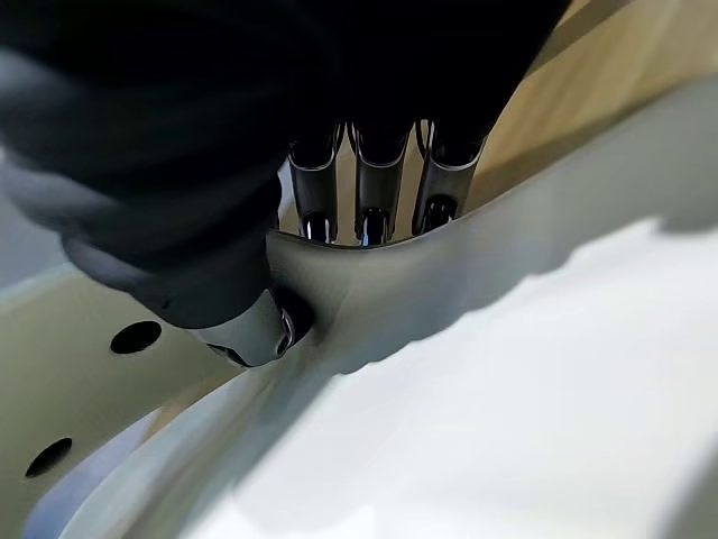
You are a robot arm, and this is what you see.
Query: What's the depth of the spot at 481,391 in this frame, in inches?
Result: 4.2
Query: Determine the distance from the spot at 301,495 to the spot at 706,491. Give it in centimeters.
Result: 9.9
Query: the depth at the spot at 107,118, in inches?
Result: 1.8
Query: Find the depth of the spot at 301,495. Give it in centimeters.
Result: 10.4
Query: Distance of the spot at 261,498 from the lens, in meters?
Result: 0.111
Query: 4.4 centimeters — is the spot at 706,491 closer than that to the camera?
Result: No
